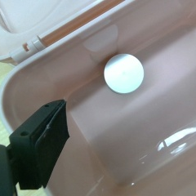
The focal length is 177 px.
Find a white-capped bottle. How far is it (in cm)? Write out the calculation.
Location: (124, 73)
Endpoints: (109, 59), (137, 87)
Size in pixels = √((137 − 109)² + (87 − 59)²) = 40 px
True size ≈ 4.0 cm
Depth = focal length × true size ÷ size in pixels = 177 × 4.0 ÷ 40 = 17.7 cm
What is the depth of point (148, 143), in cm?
22.7
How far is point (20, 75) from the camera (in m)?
0.11
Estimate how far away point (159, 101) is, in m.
0.23
